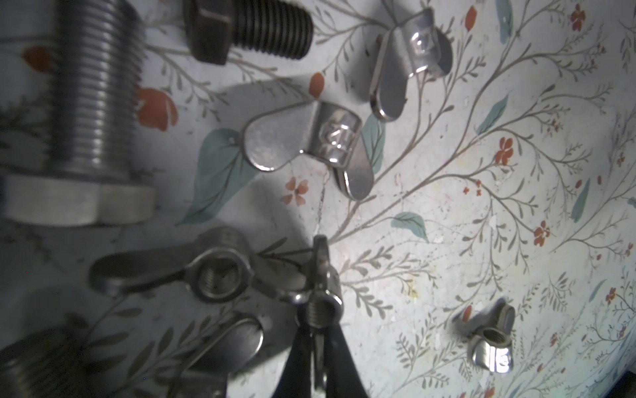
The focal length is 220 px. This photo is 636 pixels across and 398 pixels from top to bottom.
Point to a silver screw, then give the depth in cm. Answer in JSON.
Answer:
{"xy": [93, 103], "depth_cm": 5.0}

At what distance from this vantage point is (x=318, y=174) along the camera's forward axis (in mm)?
89

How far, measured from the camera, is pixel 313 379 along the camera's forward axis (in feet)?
0.27

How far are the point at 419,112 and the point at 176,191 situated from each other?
10.3 centimetres

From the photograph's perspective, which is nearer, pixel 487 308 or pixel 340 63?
pixel 340 63

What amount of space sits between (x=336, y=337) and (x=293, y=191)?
5.1 centimetres

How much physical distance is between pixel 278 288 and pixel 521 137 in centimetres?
16.0

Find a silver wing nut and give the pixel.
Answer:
(321, 305)

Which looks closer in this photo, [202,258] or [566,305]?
[202,258]

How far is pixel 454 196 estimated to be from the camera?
119 mm

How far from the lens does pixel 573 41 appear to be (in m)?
0.14

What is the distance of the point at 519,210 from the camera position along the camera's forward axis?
14.3 centimetres

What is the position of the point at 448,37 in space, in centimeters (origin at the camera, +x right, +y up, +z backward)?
(5.9, 6.9, -10.2)

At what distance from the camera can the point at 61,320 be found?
0.216 feet

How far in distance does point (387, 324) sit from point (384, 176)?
72mm

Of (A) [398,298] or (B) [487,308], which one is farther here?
(B) [487,308]

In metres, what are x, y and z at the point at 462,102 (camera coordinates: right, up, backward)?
(0.071, 0.045, -0.111)

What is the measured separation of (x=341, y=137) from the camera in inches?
2.83

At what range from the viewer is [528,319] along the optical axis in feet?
0.56
